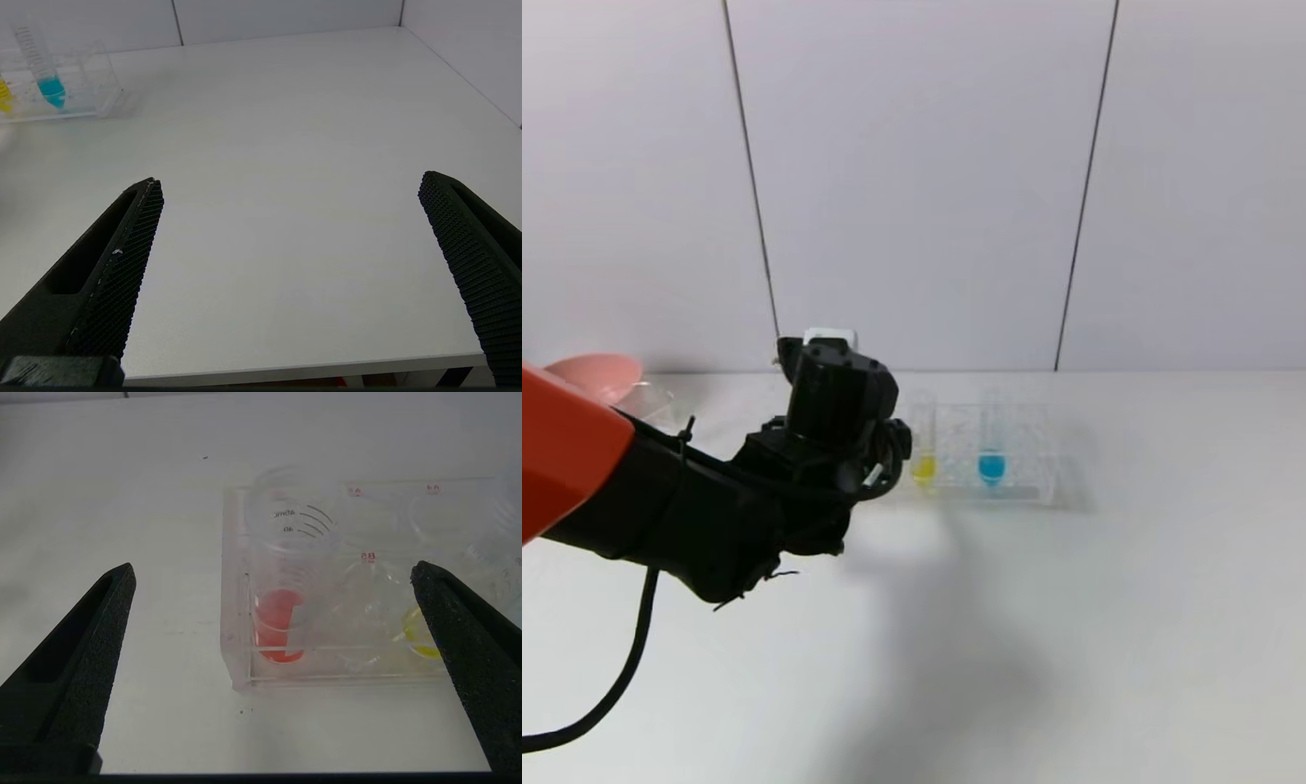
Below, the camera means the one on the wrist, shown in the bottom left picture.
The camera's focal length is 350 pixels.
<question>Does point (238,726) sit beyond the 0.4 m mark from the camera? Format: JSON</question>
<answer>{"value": false}</answer>
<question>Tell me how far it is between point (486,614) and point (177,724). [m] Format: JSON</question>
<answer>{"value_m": 0.16}</answer>
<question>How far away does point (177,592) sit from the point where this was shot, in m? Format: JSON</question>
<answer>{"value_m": 0.23}</answer>
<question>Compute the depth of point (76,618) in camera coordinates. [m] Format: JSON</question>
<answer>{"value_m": 0.09}</answer>
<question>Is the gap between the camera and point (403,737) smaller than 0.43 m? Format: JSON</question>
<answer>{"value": true}</answer>
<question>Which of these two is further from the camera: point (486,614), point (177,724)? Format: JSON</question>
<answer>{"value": "point (177,724)"}</answer>
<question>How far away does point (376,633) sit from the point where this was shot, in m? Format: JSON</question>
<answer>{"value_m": 0.21}</answer>
